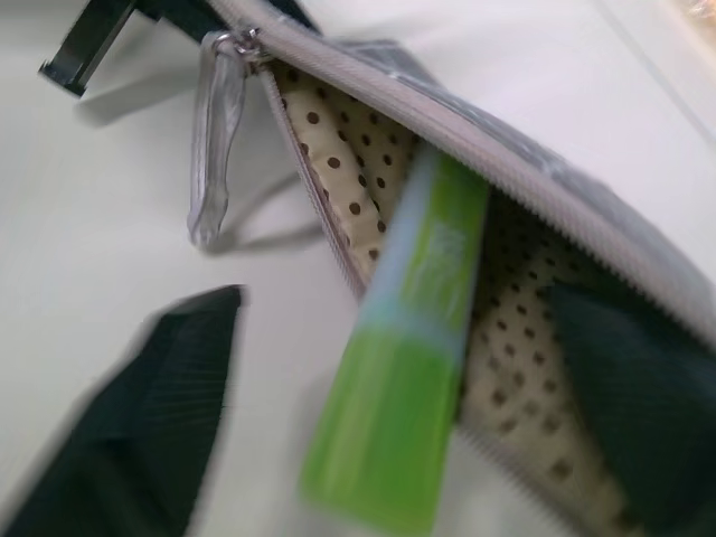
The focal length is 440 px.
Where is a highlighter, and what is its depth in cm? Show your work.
Location: (407, 348)
Edge pixels: (356, 327), (464, 354)
Apparent size = √((464 - 356)² + (354 - 327)²) = 111 px
True size ≈ 2.3 cm
Depth = focal length × true size / apparent size = 440 × 2.3 / 111 = 9.1 cm
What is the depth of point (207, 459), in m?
0.074
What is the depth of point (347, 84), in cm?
9.7
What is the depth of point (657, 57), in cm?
29.7
